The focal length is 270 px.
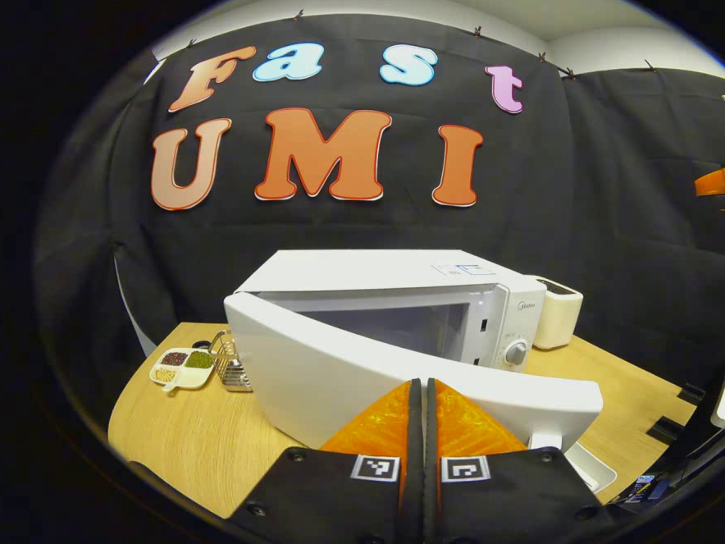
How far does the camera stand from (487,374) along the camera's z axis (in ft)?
0.473

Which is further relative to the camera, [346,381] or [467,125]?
[467,125]

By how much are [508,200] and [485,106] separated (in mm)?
411

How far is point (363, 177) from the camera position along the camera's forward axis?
699 millimetres

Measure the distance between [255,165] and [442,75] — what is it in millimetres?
680

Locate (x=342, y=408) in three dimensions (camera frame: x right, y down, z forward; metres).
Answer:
(-0.024, 0.131, 0.199)

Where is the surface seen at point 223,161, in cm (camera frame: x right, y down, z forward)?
(-42.5, -35.1, 62.5)

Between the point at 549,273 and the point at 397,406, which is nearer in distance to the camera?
the point at 397,406

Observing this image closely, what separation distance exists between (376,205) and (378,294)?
484 mm

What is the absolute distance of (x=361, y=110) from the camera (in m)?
0.633

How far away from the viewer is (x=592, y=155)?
688mm

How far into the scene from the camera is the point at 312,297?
1.001 ft

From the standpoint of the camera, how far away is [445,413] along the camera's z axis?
10.2 centimetres

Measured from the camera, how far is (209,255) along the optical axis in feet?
2.332

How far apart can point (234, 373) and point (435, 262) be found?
45.7 cm

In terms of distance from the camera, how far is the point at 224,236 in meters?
0.699

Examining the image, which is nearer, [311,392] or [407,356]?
[407,356]

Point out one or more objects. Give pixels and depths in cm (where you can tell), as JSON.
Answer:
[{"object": "wire holder", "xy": [231, 371]}, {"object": "white toaster", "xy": [558, 311], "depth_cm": 47.9}, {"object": "white microwave", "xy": [382, 272], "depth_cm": 37.8}, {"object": "divided dish", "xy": [181, 363]}, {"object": "small white tray", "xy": [594, 468]}]
